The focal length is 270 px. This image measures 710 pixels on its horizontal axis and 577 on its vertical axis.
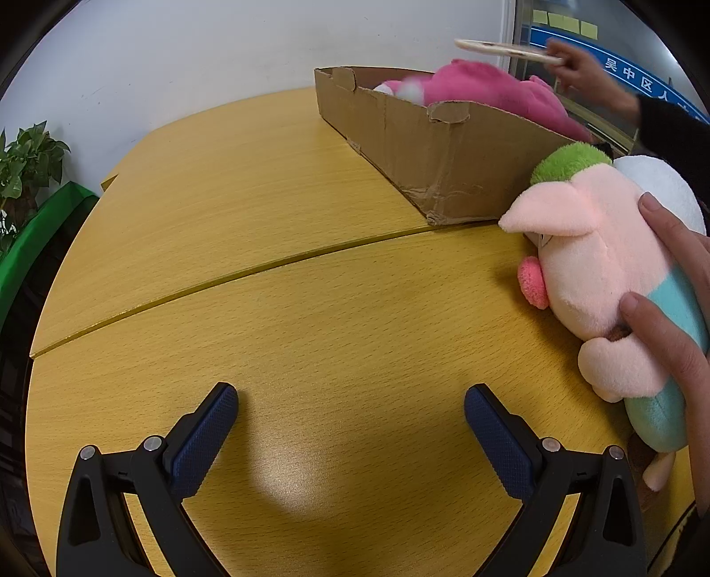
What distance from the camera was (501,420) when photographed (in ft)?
0.24

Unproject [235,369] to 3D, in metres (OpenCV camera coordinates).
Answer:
(-0.052, 0.030, 0.111)

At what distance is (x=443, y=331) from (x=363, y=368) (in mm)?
43

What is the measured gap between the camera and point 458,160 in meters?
0.14

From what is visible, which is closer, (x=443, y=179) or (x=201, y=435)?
(x=201, y=435)

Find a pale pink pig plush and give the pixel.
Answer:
(599, 266)

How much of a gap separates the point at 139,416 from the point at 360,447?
10.5 centimetres

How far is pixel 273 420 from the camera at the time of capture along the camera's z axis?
99mm

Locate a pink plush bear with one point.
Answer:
(488, 87)

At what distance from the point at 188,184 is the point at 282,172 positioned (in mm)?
102

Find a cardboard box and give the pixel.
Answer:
[448, 159]

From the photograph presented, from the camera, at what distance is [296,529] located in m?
0.07

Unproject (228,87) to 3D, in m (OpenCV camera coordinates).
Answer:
(-0.343, -0.593, 0.513)

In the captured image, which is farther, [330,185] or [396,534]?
[330,185]

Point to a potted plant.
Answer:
(27, 164)

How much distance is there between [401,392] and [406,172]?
149 millimetres

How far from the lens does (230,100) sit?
21.54 inches

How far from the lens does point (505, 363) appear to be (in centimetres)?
11.7

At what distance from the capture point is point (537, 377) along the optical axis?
0.11 metres

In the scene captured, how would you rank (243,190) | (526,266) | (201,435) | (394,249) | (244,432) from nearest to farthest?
1. (201,435)
2. (244,432)
3. (526,266)
4. (394,249)
5. (243,190)

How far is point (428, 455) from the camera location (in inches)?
3.67
